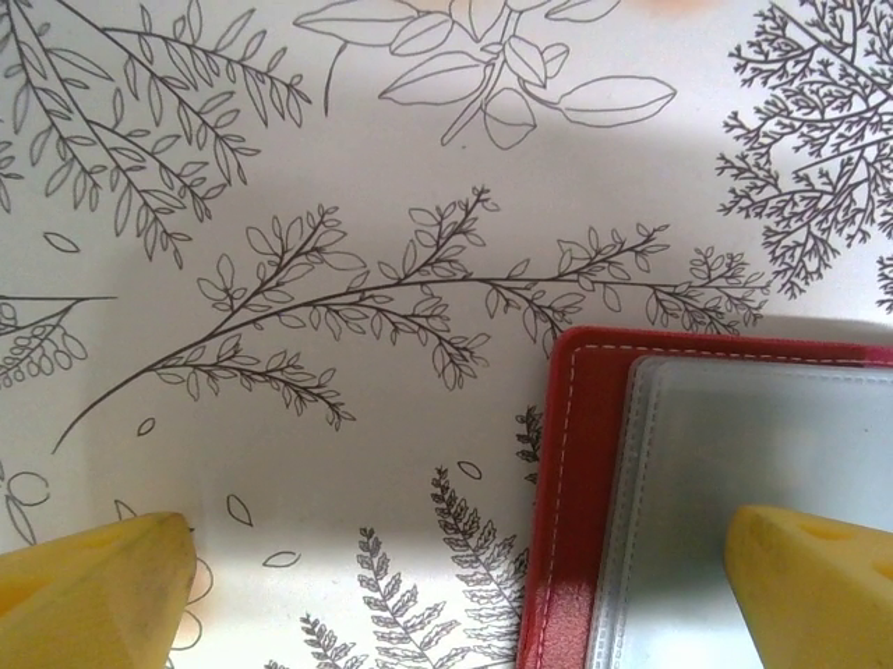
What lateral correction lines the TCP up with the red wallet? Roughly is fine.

2 cm to the right

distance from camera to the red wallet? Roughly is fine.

~9 cm

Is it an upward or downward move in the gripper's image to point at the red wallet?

Up

